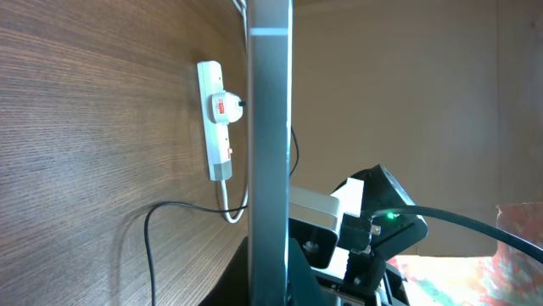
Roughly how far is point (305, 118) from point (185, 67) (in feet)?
1.51

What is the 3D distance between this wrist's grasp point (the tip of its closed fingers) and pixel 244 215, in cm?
54.5

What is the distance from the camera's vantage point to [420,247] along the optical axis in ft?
2.64

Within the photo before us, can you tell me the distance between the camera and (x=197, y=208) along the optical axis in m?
0.42

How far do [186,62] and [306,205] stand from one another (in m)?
0.35

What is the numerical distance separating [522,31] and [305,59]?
21.40 inches

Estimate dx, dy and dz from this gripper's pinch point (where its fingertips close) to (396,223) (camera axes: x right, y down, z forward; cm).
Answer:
(10.1, 2.3, 12.6)

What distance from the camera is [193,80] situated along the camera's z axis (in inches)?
17.23

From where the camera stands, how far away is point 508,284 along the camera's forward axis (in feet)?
6.62

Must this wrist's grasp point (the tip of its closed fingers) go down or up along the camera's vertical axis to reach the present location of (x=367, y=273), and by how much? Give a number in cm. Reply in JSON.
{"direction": "down", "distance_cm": 6.7}

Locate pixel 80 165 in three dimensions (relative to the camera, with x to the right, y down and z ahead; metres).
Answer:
(-0.166, 0.010, 0.235)

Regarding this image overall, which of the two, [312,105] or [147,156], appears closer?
[147,156]

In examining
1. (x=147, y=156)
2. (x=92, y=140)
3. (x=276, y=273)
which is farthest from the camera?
(x=147, y=156)

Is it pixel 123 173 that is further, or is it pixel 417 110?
pixel 417 110

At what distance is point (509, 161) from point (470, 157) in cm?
9.8

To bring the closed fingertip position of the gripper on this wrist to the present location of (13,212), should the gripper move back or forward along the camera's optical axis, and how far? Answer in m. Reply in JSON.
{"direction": "forward", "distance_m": 0.090}

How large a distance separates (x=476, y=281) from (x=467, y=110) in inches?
78.09

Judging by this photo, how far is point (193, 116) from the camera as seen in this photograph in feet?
1.41

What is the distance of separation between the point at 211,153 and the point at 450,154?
66.0cm

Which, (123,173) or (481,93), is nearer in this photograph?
(123,173)

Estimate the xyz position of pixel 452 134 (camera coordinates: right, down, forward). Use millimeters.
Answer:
(493, -52, 746)

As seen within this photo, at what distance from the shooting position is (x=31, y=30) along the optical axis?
20.4cm

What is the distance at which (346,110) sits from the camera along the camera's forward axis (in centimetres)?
78.7

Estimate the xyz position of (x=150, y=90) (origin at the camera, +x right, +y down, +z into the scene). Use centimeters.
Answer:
(-14.8, -7.7, 33.4)

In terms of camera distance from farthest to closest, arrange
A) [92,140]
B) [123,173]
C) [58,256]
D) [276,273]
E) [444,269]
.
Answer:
[444,269]
[123,173]
[92,140]
[58,256]
[276,273]

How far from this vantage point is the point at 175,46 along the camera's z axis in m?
0.39

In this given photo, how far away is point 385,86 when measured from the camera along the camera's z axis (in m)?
0.76
